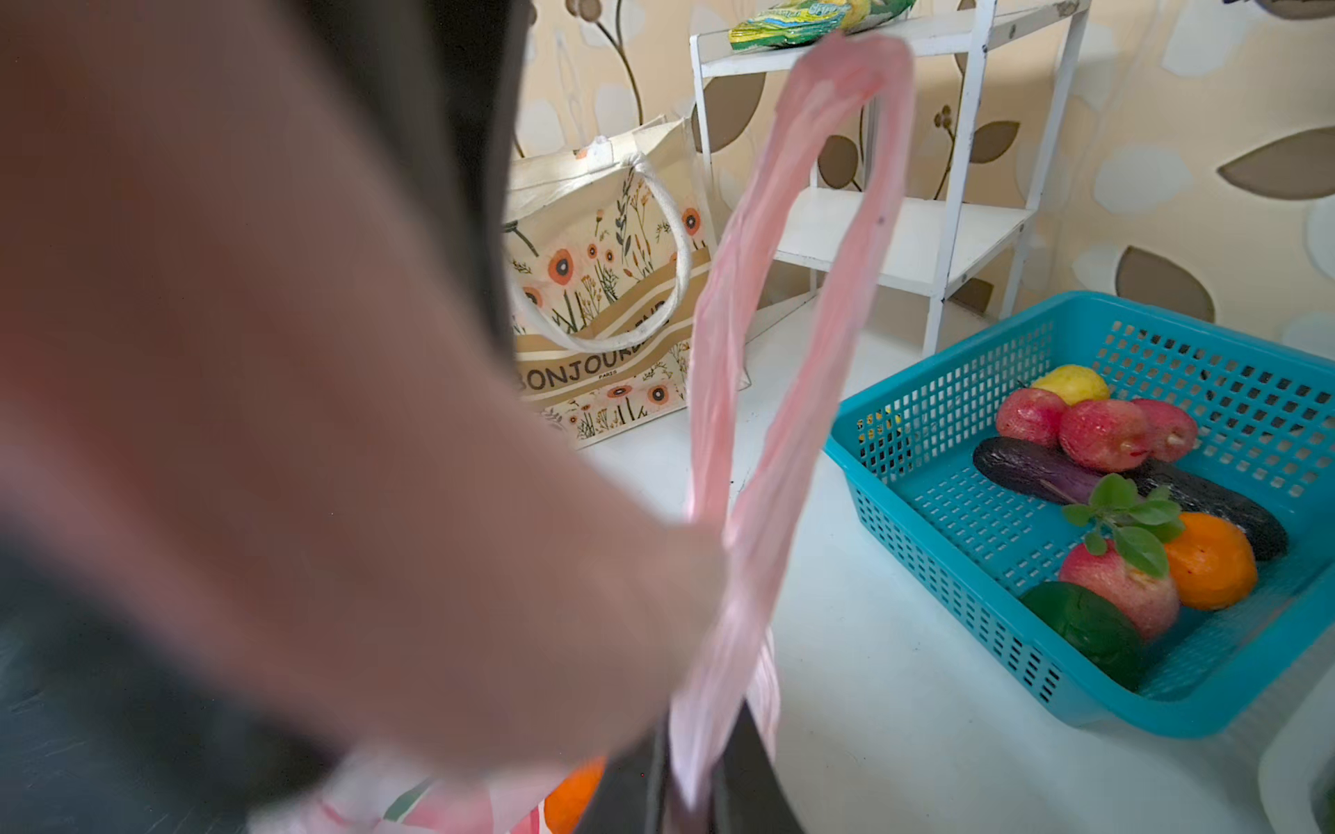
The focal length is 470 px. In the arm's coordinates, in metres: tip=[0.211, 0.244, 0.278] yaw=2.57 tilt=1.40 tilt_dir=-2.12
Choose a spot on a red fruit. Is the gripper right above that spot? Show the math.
Red fruit: pixel (1105, 427)
Where the gripper would land: (679, 672)
Error right in the image ≈ 0.322 m
Error up in the image ≈ 0.245 m
Image right, in the arm's axes = (cos(yaw), sin(yaw)) = (cos(2.57), sin(2.57)) = (-0.841, 0.541)
Image up, in the arm's axes = (-sin(yaw), cos(yaw)) = (-0.541, -0.841)
Move = error right * image right + error up * image up = 0.322 * (-0.841, 0.541) + 0.245 * (-0.541, -0.841) = (-0.403, -0.032) m
Goal = tip + move = (0.211, 0.244) + (-0.403, -0.032) = (-0.192, 0.212) m
Distance to move = sqrt((-0.403)^2 + (-0.032)^2) = 0.404 m
Lined up (within 0.02 m)? 0.404 >= 0.02, so no
